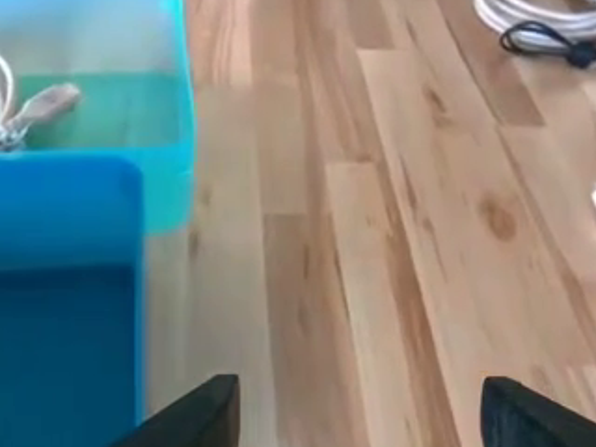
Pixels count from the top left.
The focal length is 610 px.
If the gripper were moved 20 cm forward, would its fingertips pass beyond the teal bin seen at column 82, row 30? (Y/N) N
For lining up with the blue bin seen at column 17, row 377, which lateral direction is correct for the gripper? left
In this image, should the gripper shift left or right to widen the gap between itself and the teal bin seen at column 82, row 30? right
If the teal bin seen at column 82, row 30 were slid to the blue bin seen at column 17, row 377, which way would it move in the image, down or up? down
